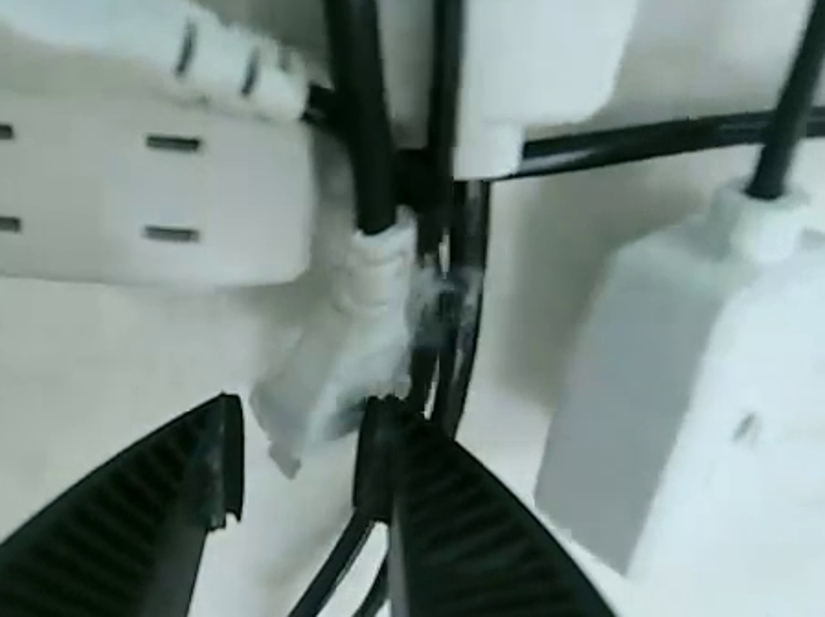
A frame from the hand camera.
**Question:** What depth would a depth sensor at the camera report for the white plug at (x=711, y=314) in mm? No need to be exact.
**Answer:** 96mm.

**Question:** So how long's the white plug at (x=711, y=314) in mm? No need to be exact.
**Answer:** 53mm.

